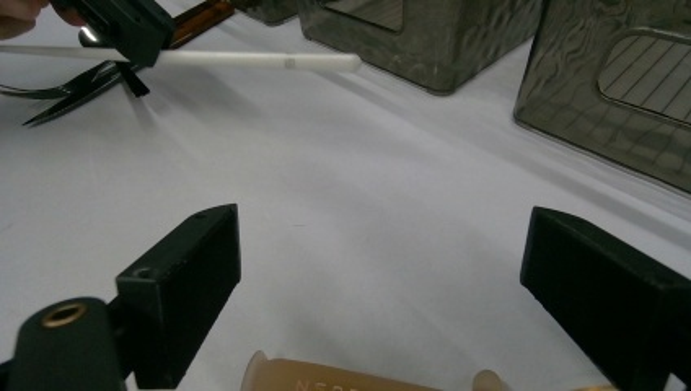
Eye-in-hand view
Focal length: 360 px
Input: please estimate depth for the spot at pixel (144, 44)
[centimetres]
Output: It's about 17.8cm away.
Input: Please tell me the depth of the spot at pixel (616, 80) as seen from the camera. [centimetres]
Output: Estimated at 15.9cm.
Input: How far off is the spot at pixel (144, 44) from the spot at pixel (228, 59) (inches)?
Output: I get 1.7in.
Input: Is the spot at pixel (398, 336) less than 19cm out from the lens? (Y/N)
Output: Y
